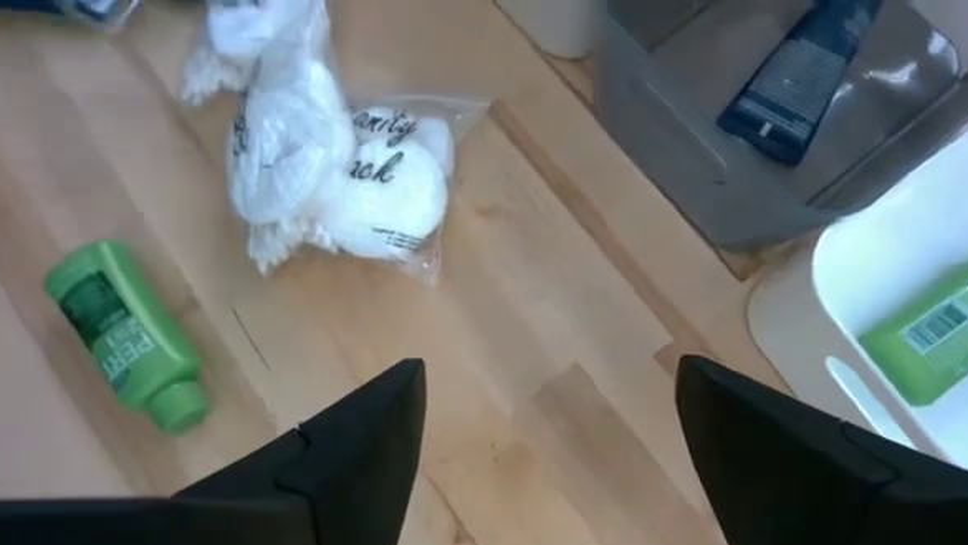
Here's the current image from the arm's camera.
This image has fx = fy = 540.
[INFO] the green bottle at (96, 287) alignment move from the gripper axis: 20 centimetres left, 3 centimetres down.
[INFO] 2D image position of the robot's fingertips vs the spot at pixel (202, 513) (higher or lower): Higher.
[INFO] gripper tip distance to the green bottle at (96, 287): 25 centimetres.
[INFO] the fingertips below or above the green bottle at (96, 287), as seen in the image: Below.
